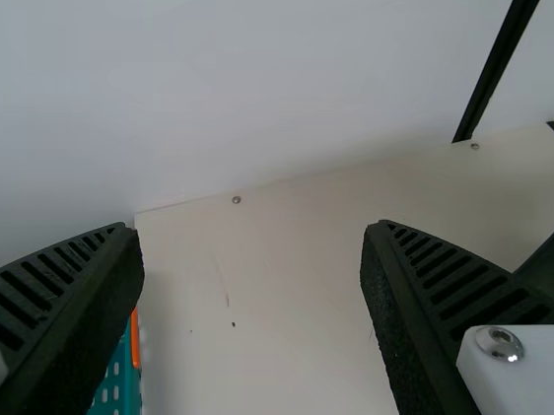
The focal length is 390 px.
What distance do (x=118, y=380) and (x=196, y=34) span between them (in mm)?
412

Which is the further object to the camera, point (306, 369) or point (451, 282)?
point (306, 369)

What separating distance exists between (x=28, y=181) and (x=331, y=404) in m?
0.50

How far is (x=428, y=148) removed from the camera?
693 millimetres

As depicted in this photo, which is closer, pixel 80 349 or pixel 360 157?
pixel 80 349

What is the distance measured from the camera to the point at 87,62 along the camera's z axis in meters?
0.42

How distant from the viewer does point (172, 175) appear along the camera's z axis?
596mm

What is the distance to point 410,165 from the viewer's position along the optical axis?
67.7 centimetres

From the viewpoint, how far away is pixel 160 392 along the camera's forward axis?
48.6 cm

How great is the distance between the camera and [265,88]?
0.51 m

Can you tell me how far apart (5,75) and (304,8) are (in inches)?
13.33

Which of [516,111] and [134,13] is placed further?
[516,111]

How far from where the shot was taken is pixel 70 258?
3.85 inches

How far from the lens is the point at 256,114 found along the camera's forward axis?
54.0 cm

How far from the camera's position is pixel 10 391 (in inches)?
2.54

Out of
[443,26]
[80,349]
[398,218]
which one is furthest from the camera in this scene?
[398,218]

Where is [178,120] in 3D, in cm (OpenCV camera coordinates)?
(-13.2, -11.7, 51.6)

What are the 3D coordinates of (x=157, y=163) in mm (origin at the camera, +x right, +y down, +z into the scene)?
(-177, -66, 568)

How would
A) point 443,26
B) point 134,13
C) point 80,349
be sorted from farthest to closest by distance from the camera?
1. point 443,26
2. point 134,13
3. point 80,349

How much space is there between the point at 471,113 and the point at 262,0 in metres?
0.42

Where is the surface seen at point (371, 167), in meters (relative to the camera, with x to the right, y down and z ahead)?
(0.167, -0.072, 0.679)

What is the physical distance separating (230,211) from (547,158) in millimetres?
562

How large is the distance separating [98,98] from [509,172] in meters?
0.65
